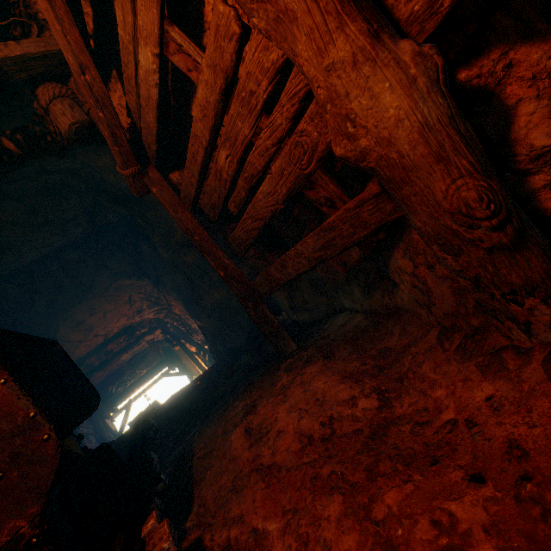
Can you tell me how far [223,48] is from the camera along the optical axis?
164 centimetres

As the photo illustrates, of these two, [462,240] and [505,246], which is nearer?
[505,246]

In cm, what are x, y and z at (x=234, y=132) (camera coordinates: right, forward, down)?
(-30, 201, -104)

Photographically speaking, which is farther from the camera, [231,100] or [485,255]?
[231,100]

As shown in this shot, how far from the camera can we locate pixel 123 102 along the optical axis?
3.25m

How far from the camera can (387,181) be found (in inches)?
44.7

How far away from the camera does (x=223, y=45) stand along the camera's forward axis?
163cm

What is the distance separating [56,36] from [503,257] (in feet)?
11.8

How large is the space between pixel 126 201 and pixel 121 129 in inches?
133

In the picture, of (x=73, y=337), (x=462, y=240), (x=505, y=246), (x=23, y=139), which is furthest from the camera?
(x=73, y=337)

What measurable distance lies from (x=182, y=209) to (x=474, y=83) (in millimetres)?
2918

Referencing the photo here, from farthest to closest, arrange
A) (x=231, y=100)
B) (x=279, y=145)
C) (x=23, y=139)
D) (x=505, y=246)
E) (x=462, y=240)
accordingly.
(x=23, y=139), (x=231, y=100), (x=279, y=145), (x=462, y=240), (x=505, y=246)

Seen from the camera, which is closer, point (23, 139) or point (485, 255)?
point (485, 255)

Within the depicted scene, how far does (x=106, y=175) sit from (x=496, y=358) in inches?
250

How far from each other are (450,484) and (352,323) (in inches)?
77.2

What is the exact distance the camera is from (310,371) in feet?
7.91

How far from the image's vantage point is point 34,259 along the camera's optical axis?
623cm

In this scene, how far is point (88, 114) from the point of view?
3250mm

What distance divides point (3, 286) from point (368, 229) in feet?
27.2

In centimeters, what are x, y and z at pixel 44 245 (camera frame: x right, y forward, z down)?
(-503, 600, -65)

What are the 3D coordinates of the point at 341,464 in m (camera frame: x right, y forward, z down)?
(0.34, 1.43, 0.98)

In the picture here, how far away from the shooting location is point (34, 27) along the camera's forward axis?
105 inches

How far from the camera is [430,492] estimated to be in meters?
0.99
